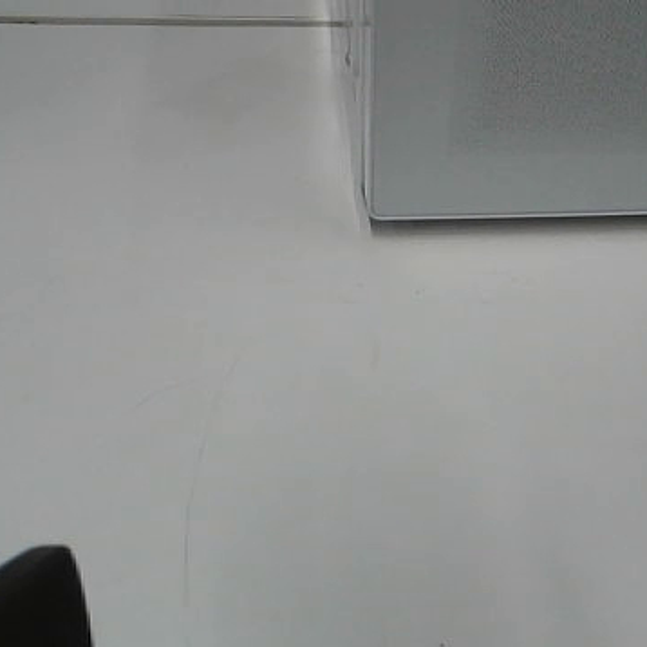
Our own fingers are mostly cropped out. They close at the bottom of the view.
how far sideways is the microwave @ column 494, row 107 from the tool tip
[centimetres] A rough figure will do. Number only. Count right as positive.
+4
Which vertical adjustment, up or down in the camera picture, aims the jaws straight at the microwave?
up
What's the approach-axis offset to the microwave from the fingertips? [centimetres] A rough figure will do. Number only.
39
